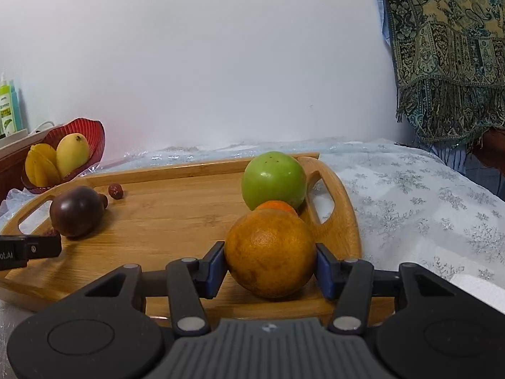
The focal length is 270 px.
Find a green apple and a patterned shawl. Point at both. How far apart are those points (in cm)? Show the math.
Green apple: at (274, 180), depth ≈ 21.6 cm
Patterned shawl: at (460, 44), depth ≈ 46.9 cm
Offset in the image plane ≈ 57.8 cm
Depth offset = 46.9 − 21.6 = 25.3 cm
Straight-line distance = √(offset in the image plane² + depth offset²) = √(57.8² + 25.3²) = 63.1 cm
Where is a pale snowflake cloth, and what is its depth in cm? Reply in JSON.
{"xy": [435, 205], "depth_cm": 25.0}
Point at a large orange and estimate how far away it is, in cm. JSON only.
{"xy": [270, 255], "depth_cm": 11.2}
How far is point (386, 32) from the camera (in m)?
0.551
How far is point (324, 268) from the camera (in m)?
0.108
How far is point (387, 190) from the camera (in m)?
0.293
